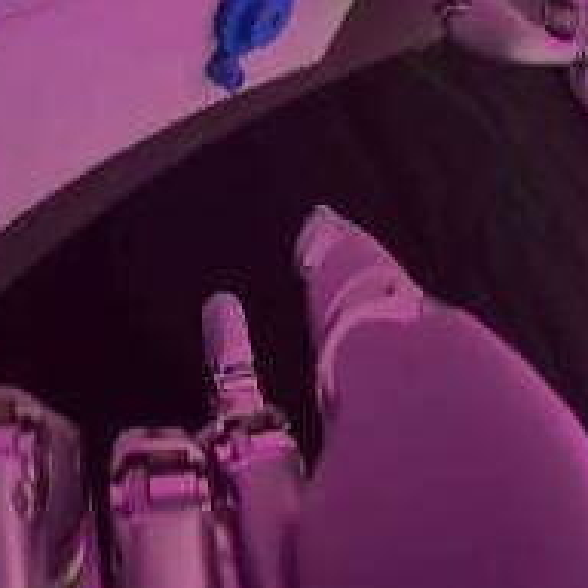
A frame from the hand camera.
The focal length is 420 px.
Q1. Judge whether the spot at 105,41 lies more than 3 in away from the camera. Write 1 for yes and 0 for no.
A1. 1

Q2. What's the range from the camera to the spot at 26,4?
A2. Approx. 129 mm.

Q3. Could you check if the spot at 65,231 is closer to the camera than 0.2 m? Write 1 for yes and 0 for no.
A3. 0

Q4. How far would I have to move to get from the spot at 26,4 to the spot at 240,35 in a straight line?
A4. Approx. 140 mm.

